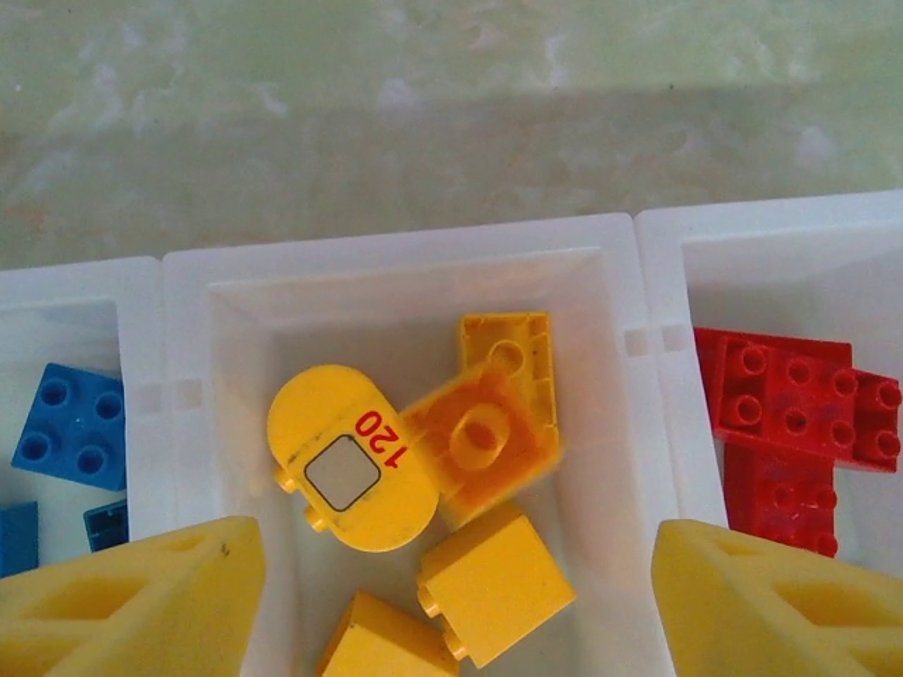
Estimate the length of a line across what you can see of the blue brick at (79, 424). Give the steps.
True span: about 3.2 cm
Edges: (67, 478), (92, 372)
Apparent span = sqrt((92 - 67)^2 + (478 - 372)^2) = 109 px
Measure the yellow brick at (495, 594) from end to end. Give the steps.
True span: about 3.8 cm
Edges: (454, 533), (523, 636)
Apparent span = sqrt((523 - 454)^2 + (636 - 533)^2) = 124 px
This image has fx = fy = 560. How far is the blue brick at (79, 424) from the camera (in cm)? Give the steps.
Depth = focal length * true span / apparent span = 560 * 3.2 / 109 = 16.4 cm
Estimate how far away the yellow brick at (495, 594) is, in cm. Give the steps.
Depth = focal length * true span / apparent span = 560 * 3.8 / 124 = 17.2 cm
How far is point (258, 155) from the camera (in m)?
0.221
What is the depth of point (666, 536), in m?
0.088
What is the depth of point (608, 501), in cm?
16.0
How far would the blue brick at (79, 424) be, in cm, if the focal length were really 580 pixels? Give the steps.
Depth = focal length * true span / apparent span = 580 * 3.2 / 109 = 17.0 cm
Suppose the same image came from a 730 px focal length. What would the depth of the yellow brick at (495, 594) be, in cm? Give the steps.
Depth = focal length * true span / apparent span = 730 * 3.8 / 124 = 22.4 cm
